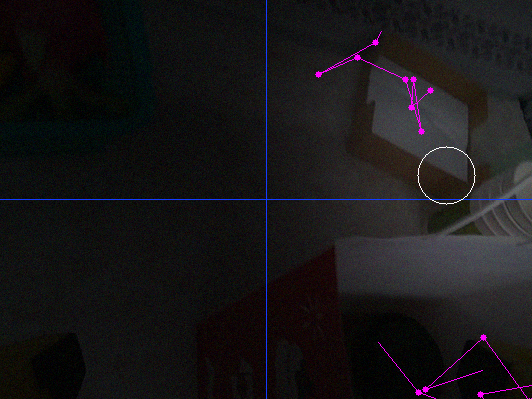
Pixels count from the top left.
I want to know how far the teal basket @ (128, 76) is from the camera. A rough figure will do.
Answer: Around 362mm
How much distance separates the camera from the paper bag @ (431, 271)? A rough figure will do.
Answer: Around 266mm
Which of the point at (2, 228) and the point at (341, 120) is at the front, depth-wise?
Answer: The point at (2, 228)
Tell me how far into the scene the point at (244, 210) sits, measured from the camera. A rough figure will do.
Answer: Around 454mm
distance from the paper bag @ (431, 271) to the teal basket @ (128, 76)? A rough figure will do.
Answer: Around 310mm
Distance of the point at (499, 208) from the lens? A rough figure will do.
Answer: Around 426mm
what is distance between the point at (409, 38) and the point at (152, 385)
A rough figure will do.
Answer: Around 646mm
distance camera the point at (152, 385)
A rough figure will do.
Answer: Around 348mm
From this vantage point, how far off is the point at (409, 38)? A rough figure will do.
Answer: Around 659mm
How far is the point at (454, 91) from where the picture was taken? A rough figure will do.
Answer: Around 654mm
